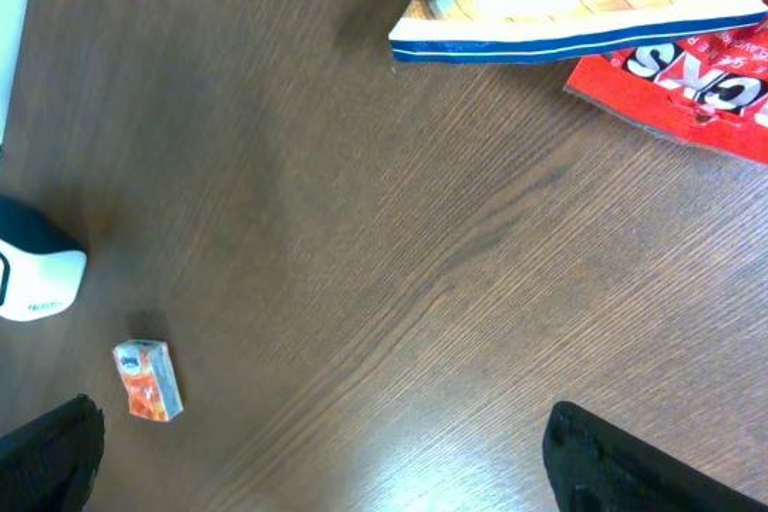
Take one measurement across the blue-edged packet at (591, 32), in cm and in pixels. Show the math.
Physical span ~ 12.9 cm
Endpoints: (390, 32), (716, 32)
Apparent span = 716 - 390 = 326 px
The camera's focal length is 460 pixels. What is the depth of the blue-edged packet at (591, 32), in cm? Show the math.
Depth = focal length * physical span / apparent span = 460 * 12.9 / 326 = 18.2 cm
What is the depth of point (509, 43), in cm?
20.0
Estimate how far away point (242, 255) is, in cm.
37.4
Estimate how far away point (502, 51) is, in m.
0.20
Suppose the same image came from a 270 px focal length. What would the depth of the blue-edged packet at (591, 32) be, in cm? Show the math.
Depth = focal length * physical span / apparent span = 270 * 12.9 / 326 = 10.7 cm
